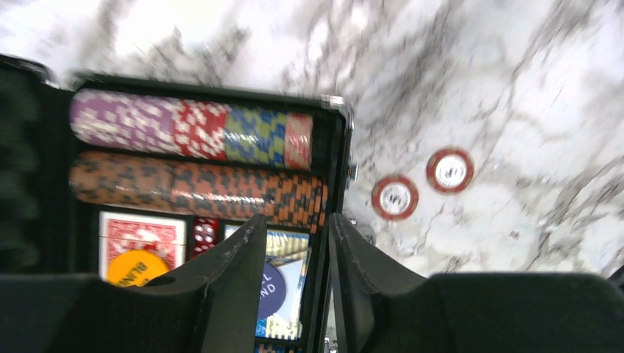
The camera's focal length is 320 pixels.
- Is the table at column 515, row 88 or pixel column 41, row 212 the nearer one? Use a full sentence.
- In the comparison between the table at column 515, row 88 and pixel column 41, row 212, the closer to the camera is pixel column 41, row 212.
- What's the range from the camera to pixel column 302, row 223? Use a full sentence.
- Measured from the camera, pixel column 302, row 223 is 23.0 centimetres away.
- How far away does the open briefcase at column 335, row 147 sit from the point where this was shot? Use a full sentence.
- The open briefcase at column 335, row 147 lies at roughly 23.0 centimetres from the camera.
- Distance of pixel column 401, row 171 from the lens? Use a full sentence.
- Pixel column 401, row 171 has a depth from the camera of 27.0 centimetres.
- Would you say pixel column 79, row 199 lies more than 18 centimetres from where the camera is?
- yes
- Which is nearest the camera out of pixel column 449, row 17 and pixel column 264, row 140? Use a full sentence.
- Measured from the camera, the closer of pixel column 449, row 17 and pixel column 264, row 140 is pixel column 264, row 140.
